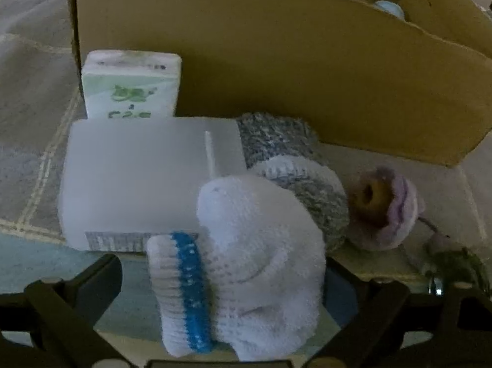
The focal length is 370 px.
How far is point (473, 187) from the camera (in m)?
0.244
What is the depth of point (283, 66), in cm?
18.3
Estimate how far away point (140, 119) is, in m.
0.173
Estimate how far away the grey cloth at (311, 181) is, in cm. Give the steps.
True span ≈ 7.6 cm
Edges: (247, 113), (348, 220)
Apparent span = √((348 − 247)² + (220 − 113)²) = 147 px
Distance from the camera = focal length × true span / apparent span = 370 × 7.6 / 147 = 19.1 cm
